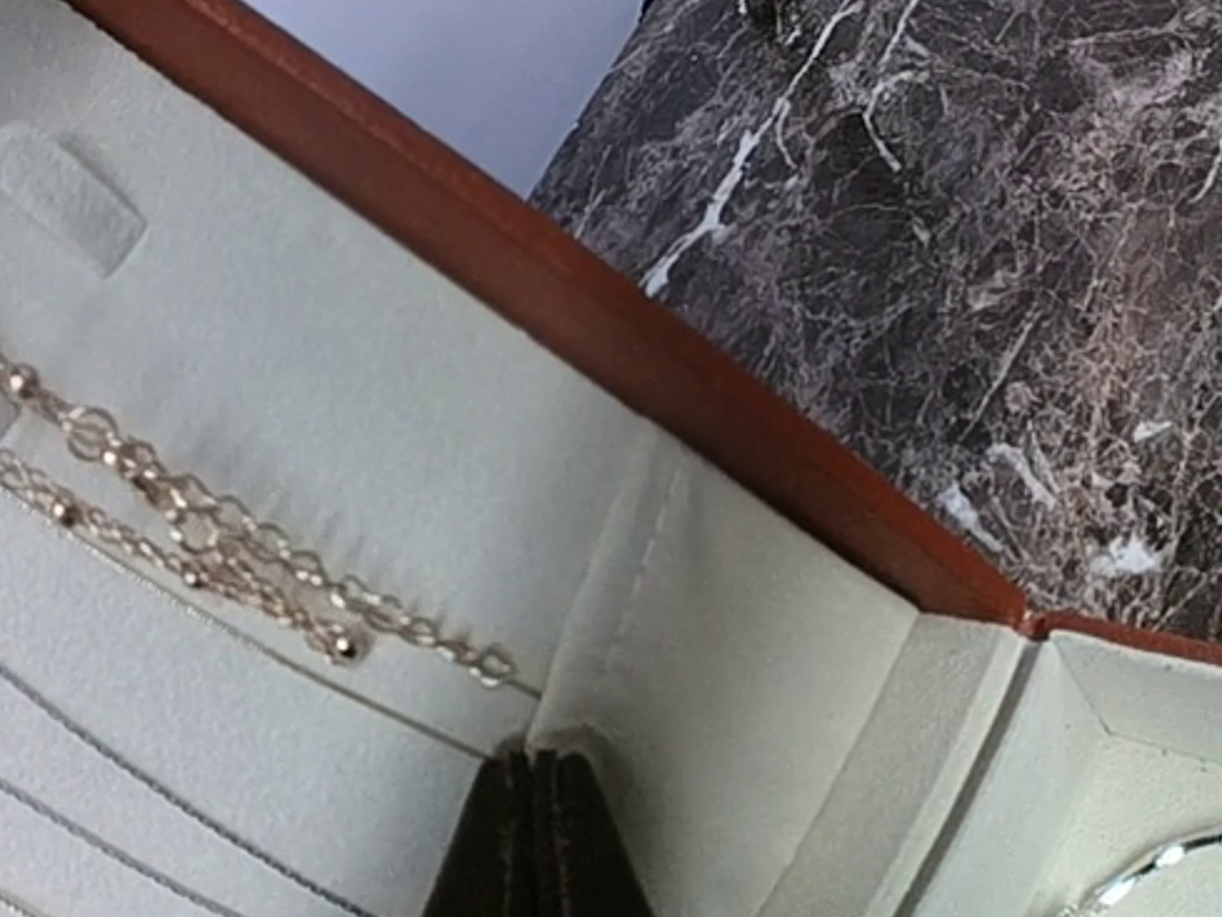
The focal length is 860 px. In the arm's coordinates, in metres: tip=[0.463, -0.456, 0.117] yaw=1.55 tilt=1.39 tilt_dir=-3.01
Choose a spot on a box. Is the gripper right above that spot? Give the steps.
Box: at (840, 733)
Where the gripper would land: (855, 903)
Offset right in the picture ≈ 0.026 m
Offset up in the picture ≈ 0.012 m
Picture right, in the arm's axes = (cos(yaw), sin(yaw)) = (cos(1.55), sin(1.55)) = (0.021, 1.000)
Picture up, in the arm's axes = (-sin(yaw), cos(yaw)) = (-1.000, 0.021)
Move = offset right × picture right + offset up × picture up = 0.026 × (0.021, 1.000) + 0.012 × (-1.000, 0.021) = (-0.011, 0.026) m
Goal = tip + move = (0.463, -0.456) + (-0.011, 0.026) = (0.452, -0.430) m
Distance to move = √((-0.011)² + 0.026²) = 0.028 m
Lined up (within 0.02 m)? 0.028 ≥ 0.02, so no
